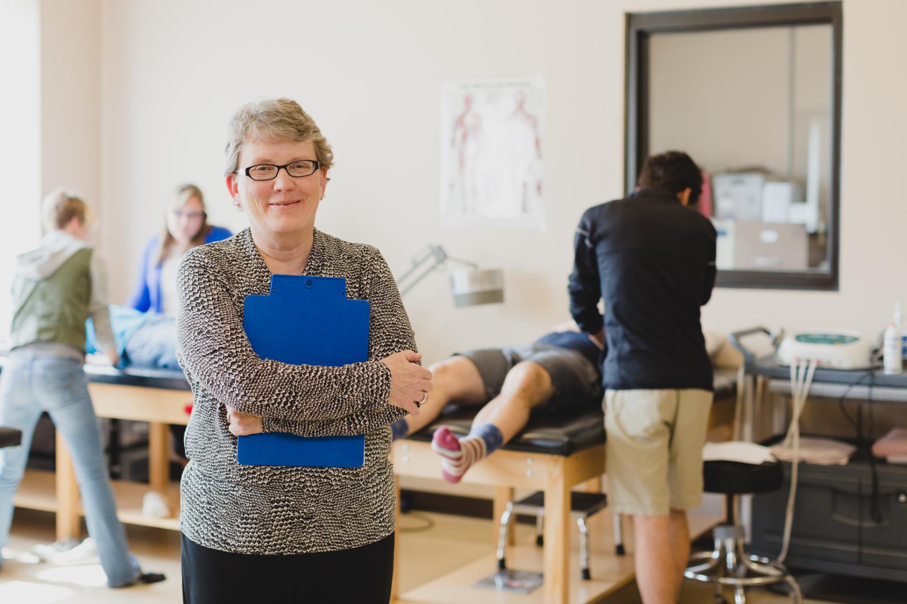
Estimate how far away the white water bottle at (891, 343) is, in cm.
324.8
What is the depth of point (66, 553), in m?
3.58
